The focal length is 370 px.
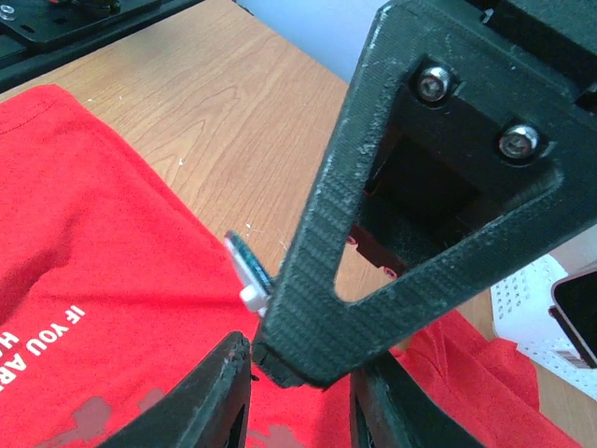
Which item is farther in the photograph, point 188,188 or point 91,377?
point 188,188

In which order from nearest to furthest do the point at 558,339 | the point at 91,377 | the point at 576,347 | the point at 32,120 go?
the point at 576,347, the point at 91,377, the point at 32,120, the point at 558,339

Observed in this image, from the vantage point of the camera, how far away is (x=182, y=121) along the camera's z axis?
35.6cm

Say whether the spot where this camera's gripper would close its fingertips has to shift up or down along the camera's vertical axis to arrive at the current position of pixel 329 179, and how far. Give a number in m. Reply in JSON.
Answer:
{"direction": "up", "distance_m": 0.041}

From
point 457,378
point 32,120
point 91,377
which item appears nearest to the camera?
point 91,377

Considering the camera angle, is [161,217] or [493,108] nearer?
[493,108]

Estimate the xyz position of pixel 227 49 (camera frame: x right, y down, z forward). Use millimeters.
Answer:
(-92, -224, 470)

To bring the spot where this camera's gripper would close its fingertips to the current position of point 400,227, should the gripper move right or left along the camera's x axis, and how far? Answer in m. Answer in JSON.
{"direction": "right", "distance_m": 0.035}

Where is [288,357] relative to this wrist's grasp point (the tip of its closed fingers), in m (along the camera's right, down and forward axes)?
(-0.003, -0.009, -0.032)

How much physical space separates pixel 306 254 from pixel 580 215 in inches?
2.12

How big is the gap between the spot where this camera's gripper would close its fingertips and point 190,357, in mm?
157

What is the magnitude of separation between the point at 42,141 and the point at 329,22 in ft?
1.643

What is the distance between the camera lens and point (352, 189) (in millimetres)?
73

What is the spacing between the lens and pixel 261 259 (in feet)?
1.014

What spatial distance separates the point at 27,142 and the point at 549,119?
1.015 ft

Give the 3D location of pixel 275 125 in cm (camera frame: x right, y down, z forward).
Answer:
(-2.6, -11.3, 42.7)

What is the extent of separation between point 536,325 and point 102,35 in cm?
51.8

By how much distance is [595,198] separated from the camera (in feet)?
0.232

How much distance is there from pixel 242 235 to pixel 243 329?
87 millimetres

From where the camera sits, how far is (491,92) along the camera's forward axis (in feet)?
0.246

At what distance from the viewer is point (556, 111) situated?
7.4cm

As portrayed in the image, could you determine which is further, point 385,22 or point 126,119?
point 126,119

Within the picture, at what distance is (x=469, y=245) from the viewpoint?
0.070 m

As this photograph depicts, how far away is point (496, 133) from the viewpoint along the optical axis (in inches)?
2.98

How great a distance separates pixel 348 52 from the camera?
63.3cm

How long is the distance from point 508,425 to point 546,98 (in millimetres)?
335

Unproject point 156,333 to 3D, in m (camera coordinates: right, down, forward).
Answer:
(-0.090, 0.070, 0.229)
